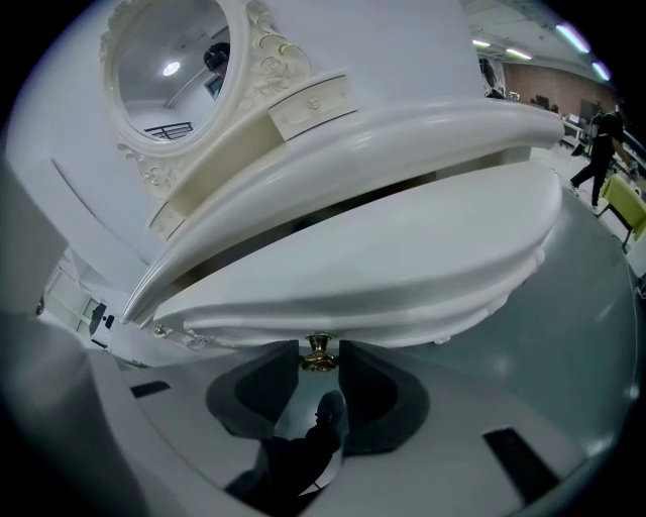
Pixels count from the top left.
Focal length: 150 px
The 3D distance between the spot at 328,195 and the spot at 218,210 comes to 61 mm.
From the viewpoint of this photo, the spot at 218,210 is 73 mm away.
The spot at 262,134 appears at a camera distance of 287 mm.
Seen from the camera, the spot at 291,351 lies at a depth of 88 mm.
